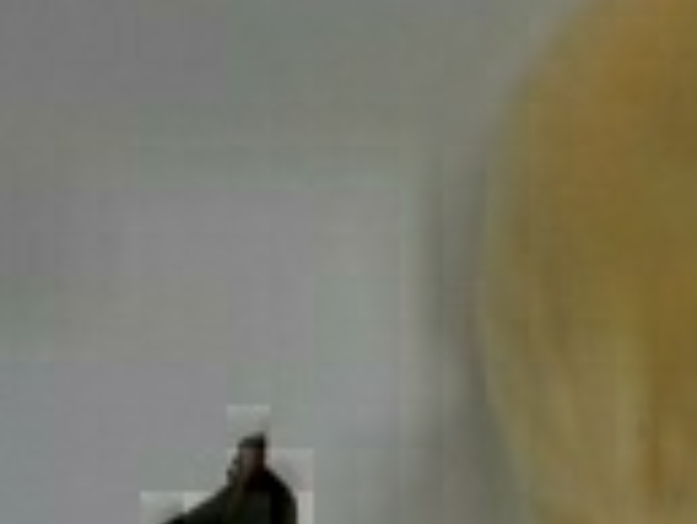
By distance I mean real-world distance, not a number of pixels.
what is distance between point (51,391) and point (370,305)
1.7 inches
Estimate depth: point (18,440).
8.5 inches
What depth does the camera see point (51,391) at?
8.5 inches
